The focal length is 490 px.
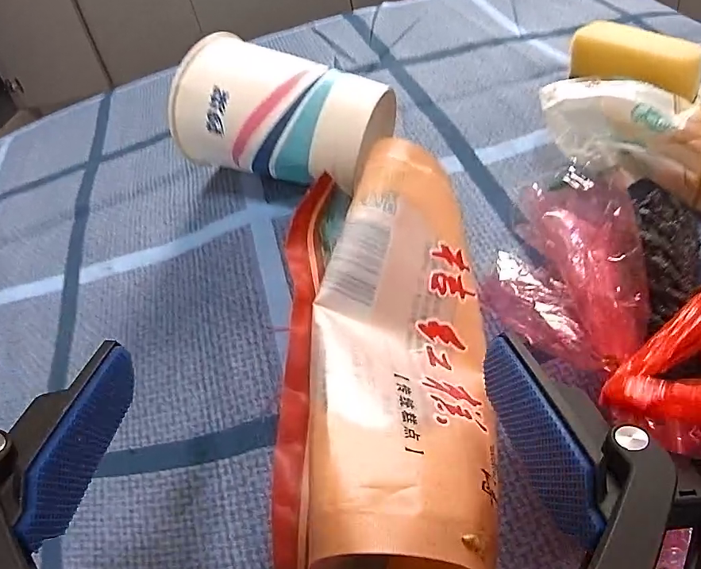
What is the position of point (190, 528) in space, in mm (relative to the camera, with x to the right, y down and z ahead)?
(-49, 81, 139)

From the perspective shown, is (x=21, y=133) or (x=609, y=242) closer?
(x=609, y=242)

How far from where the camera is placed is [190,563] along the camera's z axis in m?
0.13

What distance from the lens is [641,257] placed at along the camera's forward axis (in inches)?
5.05

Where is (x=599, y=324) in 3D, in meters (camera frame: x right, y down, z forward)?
(0.071, 0.013, 0.127)

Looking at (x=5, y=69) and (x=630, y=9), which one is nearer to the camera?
(x=630, y=9)

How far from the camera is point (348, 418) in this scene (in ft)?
0.36

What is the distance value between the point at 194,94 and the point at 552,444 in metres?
0.18

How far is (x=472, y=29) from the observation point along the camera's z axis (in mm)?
312

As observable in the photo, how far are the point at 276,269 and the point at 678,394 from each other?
0.16 meters

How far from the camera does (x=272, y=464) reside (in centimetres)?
15.0

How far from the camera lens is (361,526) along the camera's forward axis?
8.7 cm

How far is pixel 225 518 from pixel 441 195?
0.14 meters

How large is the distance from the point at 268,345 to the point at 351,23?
0.28m

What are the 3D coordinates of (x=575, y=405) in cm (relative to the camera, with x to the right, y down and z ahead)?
(4.3, 2.5, 8.6)

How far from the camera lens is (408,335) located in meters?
0.14

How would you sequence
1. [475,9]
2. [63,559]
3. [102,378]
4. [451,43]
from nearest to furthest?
[102,378]
[63,559]
[451,43]
[475,9]

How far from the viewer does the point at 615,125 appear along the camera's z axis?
0.17 metres

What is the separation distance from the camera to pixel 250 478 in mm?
148

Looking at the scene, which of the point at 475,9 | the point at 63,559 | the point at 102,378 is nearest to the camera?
the point at 102,378

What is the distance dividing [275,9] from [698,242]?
120.4cm

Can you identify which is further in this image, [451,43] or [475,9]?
[475,9]

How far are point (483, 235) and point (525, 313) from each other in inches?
2.06
